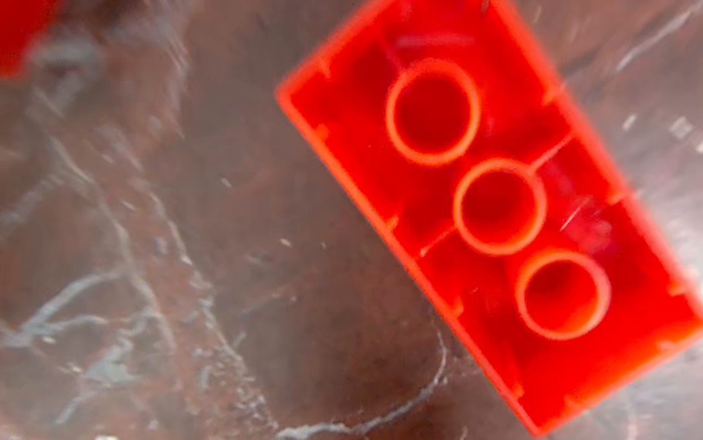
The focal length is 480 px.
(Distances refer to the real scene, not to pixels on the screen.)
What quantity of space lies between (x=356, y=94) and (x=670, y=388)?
0.274 ft

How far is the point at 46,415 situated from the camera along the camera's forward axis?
11.9 cm

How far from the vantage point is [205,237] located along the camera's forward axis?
10.2 centimetres

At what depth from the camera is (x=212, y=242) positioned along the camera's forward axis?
4.01 inches

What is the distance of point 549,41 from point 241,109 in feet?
0.189

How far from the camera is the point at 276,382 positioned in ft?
0.351

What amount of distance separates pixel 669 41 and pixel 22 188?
12.8 cm

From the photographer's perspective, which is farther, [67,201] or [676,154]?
[67,201]

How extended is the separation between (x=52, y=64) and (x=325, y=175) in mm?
57

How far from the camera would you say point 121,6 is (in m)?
0.094

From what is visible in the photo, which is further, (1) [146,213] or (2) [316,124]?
(1) [146,213]

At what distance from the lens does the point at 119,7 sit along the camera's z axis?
94mm

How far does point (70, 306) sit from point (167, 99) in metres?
0.050

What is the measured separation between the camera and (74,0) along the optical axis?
3.74 inches

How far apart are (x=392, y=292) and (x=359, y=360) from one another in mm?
17

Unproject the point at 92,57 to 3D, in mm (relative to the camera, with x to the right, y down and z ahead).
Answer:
(-49, -29, 97)

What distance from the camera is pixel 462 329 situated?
0.235 feet

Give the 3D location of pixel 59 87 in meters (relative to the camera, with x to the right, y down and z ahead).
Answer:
(-0.057, -0.024, 0.100)

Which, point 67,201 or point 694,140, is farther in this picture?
point 67,201

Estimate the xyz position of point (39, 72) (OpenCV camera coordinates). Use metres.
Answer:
(-0.061, -0.027, 0.099)

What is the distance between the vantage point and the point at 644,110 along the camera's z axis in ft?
0.271
